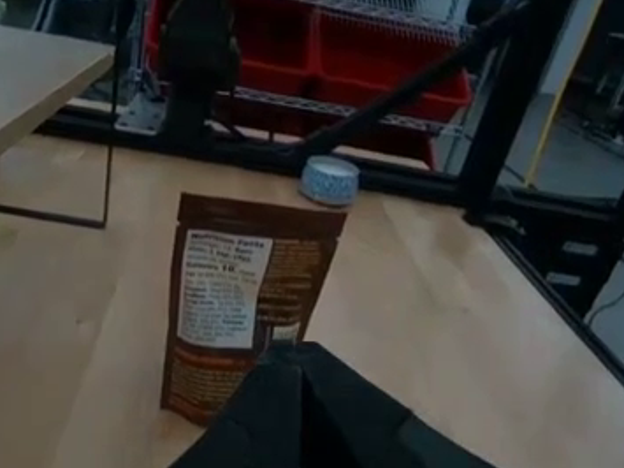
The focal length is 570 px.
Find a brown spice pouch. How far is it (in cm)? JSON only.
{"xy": [252, 248], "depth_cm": 27.4}
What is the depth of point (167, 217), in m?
0.533
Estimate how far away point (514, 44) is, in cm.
63.5
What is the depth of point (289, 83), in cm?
208.7
